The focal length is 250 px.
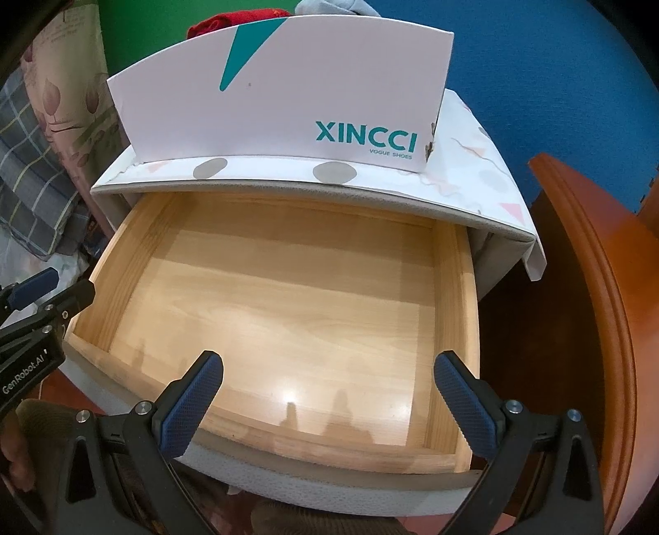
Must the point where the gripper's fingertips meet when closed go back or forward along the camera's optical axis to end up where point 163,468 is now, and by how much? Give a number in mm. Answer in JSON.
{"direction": "back", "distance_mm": 88}

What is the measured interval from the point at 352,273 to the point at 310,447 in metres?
0.20

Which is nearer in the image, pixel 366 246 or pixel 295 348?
pixel 295 348

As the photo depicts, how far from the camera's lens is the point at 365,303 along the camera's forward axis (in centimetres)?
27.5

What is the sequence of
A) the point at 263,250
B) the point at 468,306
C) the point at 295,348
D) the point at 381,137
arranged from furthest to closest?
1. the point at 263,250
2. the point at 295,348
3. the point at 468,306
4. the point at 381,137

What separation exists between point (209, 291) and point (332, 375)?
0.563 feet

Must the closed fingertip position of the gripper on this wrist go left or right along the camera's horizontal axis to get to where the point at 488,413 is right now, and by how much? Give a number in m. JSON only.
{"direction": "right", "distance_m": 0.050}

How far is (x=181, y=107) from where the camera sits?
149 mm

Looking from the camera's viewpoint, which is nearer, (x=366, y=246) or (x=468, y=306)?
(x=468, y=306)

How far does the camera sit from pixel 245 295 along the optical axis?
0.916 ft

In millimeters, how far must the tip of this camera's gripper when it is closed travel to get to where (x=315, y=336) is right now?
130

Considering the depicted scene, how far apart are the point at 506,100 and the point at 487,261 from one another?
43.6cm

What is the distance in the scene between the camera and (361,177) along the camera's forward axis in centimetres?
17.2

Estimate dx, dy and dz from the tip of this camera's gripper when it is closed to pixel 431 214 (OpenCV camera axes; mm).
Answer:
(71, -83, 38)

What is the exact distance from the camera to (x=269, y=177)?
175 millimetres

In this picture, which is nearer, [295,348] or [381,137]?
[381,137]

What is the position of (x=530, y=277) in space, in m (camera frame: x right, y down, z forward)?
(0.207, -0.002, 0.201)

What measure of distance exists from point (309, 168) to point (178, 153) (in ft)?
0.45

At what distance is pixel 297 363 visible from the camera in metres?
0.24

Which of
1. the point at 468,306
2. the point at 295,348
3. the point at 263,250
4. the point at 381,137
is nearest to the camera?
the point at 381,137

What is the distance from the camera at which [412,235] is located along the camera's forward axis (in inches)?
12.73

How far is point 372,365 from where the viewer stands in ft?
0.79

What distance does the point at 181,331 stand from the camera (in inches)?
9.99

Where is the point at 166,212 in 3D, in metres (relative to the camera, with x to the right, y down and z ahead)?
(-0.251, -0.104, 0.323)

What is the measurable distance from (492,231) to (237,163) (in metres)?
0.21

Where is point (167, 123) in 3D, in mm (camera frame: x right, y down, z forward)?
(-147, -142, 163)

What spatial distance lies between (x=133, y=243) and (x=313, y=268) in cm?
25.1
